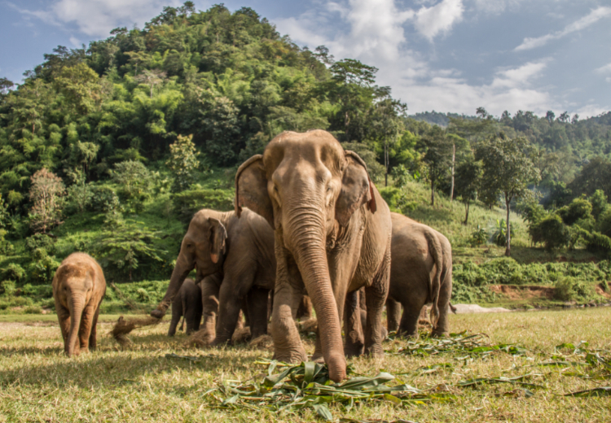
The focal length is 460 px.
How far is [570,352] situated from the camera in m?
5.59

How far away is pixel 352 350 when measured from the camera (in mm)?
5930

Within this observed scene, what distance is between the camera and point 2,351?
7.53m

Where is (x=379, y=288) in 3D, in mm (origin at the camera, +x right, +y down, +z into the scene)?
(998, 1043, 6266)

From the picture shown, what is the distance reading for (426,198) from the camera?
52.2 meters

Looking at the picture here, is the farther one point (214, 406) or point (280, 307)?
point (280, 307)

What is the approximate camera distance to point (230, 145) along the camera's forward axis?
5988 centimetres

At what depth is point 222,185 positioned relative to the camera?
47062 millimetres

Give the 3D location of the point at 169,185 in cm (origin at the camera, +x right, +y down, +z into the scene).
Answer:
(-1492, -282, 5091)

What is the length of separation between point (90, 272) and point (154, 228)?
37043 millimetres

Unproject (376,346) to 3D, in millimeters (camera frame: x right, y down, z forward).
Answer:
(923, 1746, 5992)

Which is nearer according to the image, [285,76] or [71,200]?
[71,200]

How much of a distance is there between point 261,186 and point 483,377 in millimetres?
2909

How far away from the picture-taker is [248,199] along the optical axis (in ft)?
16.9

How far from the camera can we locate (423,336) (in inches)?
309

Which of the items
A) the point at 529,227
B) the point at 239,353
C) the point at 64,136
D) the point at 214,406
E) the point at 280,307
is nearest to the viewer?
the point at 214,406

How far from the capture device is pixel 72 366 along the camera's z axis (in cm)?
537

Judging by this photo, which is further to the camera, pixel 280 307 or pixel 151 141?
pixel 151 141

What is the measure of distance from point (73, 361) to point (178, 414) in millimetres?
3288

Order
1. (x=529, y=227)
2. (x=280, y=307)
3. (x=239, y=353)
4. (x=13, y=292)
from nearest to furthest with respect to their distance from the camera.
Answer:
(x=280, y=307)
(x=239, y=353)
(x=13, y=292)
(x=529, y=227)

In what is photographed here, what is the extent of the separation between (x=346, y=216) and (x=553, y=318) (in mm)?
9092

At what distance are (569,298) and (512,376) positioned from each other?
2597cm

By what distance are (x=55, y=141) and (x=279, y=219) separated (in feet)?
222
